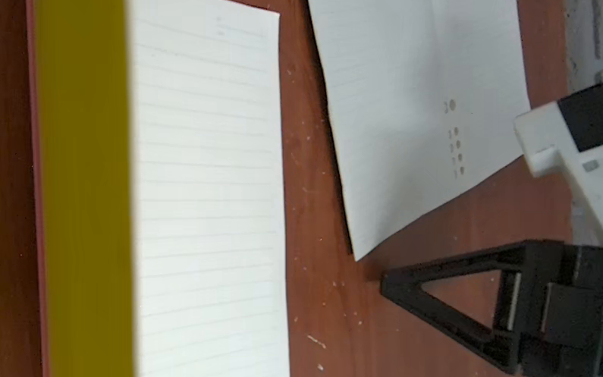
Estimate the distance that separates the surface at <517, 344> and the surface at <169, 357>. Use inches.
7.2 in.

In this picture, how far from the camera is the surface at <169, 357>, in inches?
8.8 in.

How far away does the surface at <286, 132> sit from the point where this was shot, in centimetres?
29.7 cm.

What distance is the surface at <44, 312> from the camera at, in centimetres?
17.5 cm.

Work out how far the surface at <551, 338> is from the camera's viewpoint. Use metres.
0.298 m.

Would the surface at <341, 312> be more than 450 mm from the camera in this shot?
No.

